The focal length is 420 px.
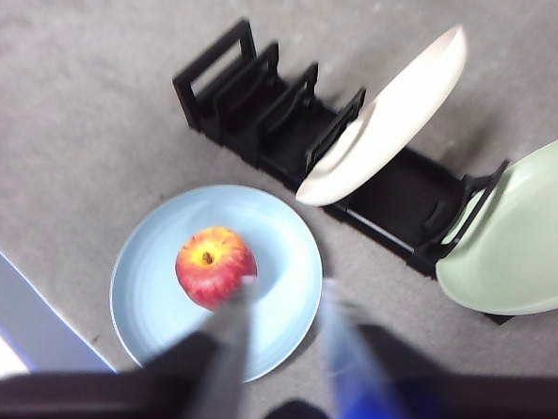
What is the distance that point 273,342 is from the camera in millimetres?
392

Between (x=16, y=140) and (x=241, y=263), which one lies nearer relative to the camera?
(x=241, y=263)

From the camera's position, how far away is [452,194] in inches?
17.74

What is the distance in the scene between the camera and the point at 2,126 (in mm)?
541

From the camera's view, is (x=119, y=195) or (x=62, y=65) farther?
(x=62, y=65)

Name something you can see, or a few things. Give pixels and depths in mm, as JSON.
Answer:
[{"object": "apple", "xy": [215, 264], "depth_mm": 365}]

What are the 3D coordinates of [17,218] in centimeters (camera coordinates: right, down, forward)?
(-28.8, 1.0, 47.7)

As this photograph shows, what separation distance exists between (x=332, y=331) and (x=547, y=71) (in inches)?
22.70

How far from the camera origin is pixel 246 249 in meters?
0.380

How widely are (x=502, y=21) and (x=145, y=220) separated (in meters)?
0.542

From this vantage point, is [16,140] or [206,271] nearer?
[206,271]

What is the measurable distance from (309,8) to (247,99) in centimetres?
20.8

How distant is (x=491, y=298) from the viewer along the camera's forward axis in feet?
1.070

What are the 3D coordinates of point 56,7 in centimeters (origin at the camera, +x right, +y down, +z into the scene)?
(-33.2, -30.4, 64.6)

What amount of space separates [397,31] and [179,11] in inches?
12.41

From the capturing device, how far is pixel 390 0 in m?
0.615

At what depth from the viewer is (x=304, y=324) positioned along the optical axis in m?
0.384

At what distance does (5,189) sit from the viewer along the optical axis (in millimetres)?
496
